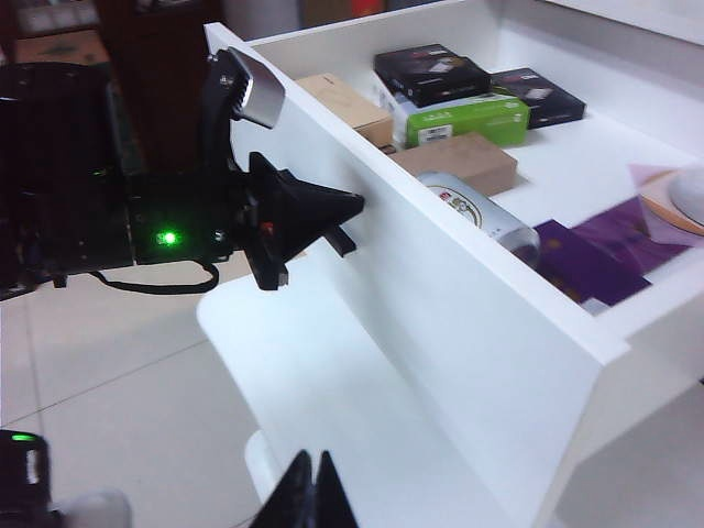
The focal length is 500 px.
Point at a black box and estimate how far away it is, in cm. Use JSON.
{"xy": [429, 74], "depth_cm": 61.1}
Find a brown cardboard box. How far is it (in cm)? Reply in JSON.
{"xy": [372, 121], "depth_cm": 53.1}
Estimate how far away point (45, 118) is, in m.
0.24
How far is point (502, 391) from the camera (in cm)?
30.1
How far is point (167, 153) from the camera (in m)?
2.23
